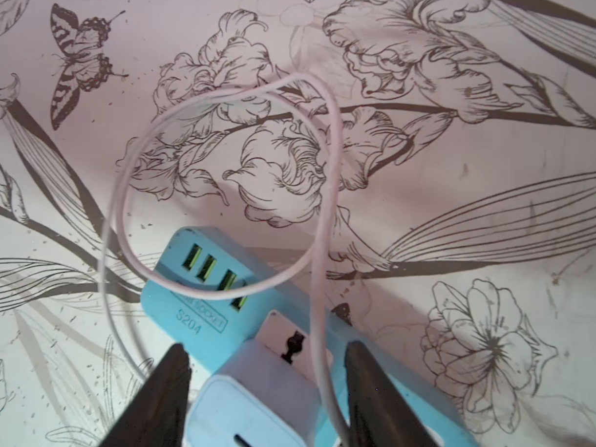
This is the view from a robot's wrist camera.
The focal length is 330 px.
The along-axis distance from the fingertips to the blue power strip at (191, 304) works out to 57 millimeters.
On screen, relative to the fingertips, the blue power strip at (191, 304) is higher.
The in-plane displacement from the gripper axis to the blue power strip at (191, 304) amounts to 38 millimeters left and 38 millimeters down.
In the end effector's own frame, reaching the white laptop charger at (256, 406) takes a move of 4 millimeters left, 26 millimeters down and 4 millimeters forward.
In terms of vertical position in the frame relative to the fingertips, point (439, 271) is further up.
